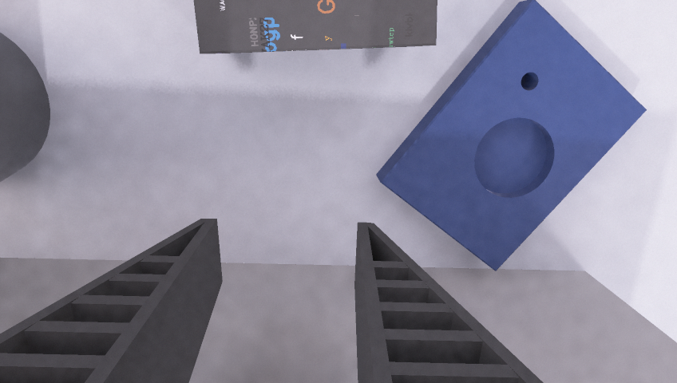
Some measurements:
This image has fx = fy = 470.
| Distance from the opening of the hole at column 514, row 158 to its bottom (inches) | 0.2 inches |
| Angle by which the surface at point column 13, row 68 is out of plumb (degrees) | 6 degrees |
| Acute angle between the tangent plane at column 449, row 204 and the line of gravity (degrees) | 90 degrees |
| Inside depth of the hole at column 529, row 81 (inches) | 0.3 inches |
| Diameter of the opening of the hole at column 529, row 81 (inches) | 0.2 inches |
